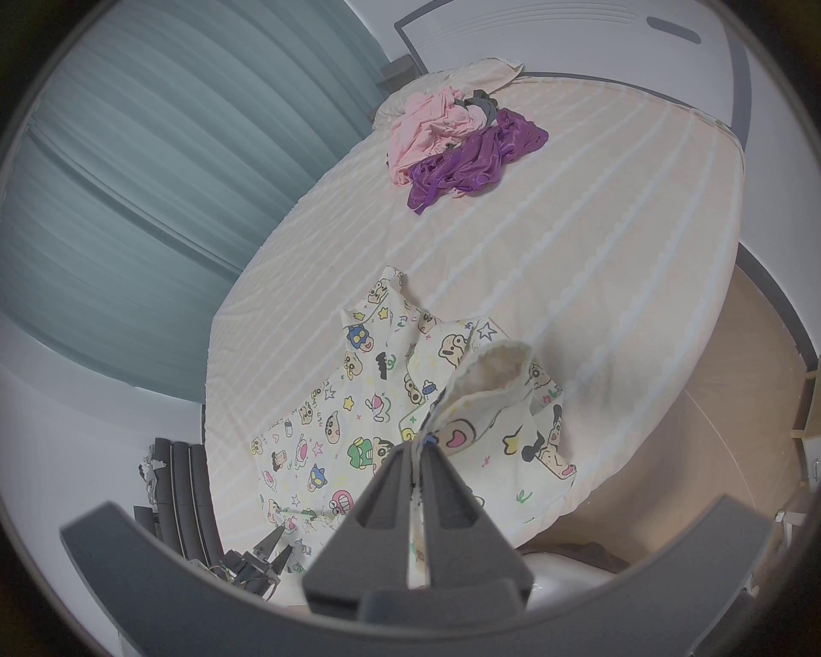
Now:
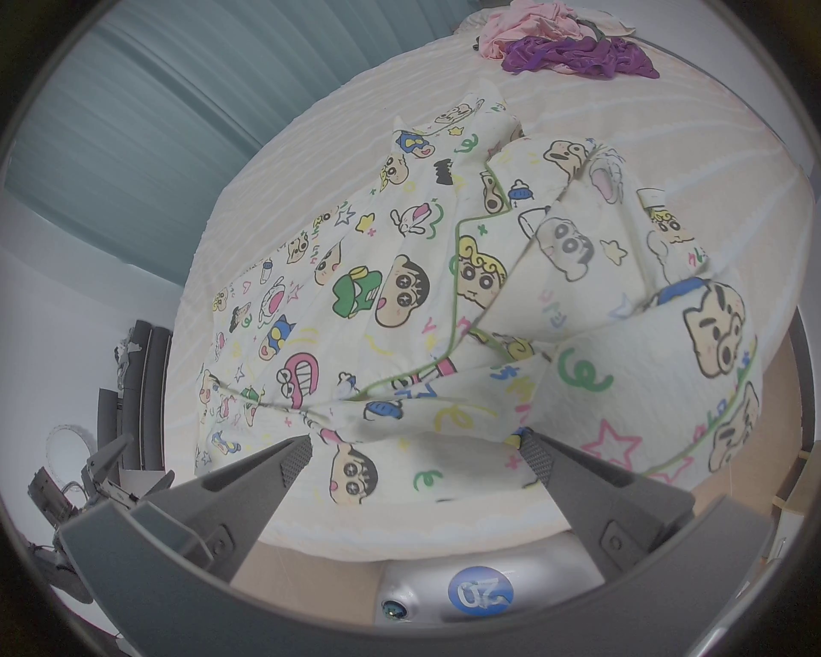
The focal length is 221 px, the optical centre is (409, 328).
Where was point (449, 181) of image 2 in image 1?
[388, 377]
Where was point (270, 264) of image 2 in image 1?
[289, 424]
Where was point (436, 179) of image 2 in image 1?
[380, 374]
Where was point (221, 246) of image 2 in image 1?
[234, 389]
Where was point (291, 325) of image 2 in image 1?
[321, 469]
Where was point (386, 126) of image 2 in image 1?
[336, 296]
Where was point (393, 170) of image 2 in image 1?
[352, 365]
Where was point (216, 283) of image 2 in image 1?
[243, 426]
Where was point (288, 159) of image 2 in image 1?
[268, 308]
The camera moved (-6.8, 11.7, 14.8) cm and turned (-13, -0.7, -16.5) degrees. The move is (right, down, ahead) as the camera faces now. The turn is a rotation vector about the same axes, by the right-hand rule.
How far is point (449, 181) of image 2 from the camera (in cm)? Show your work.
In image 1: (388, 377)
Lens distortion: too large to triangulate
Depth ≈ 17.5 cm
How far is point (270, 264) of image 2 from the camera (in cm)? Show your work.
In image 1: (289, 424)
Lens distortion: too large to triangulate
Depth ≈ 27.6 cm
